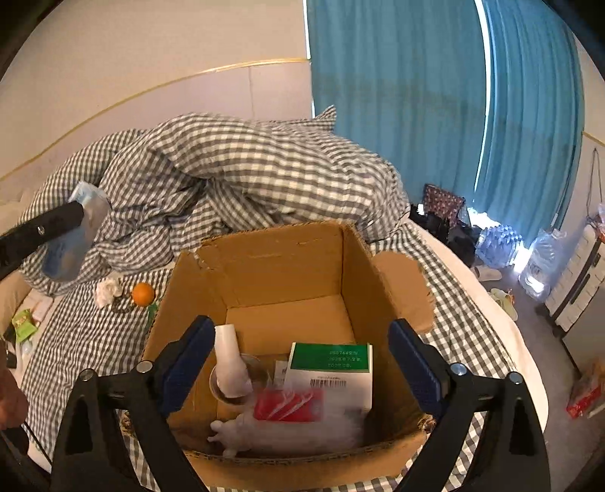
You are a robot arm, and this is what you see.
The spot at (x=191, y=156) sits 35.8 cm from the camera.
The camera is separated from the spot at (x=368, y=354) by 22.9 cm.
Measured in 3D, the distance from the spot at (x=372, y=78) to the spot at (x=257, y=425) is 163.5 cm.
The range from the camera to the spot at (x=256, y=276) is 36.8 cm.
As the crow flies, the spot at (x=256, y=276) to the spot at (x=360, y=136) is 133.1 cm.
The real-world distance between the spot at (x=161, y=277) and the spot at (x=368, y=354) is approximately 48.6 cm.
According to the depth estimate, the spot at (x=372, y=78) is 110.2 cm from the camera.
